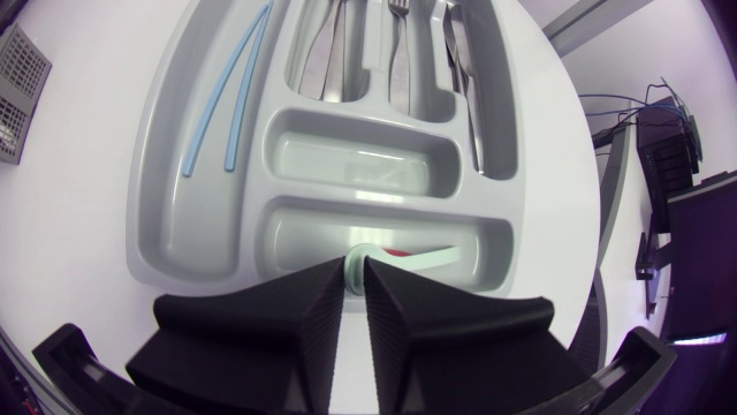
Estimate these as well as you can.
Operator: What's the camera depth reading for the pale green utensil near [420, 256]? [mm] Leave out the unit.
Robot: 194
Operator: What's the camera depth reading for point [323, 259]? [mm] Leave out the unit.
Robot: 175
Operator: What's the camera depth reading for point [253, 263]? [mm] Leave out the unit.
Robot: 136
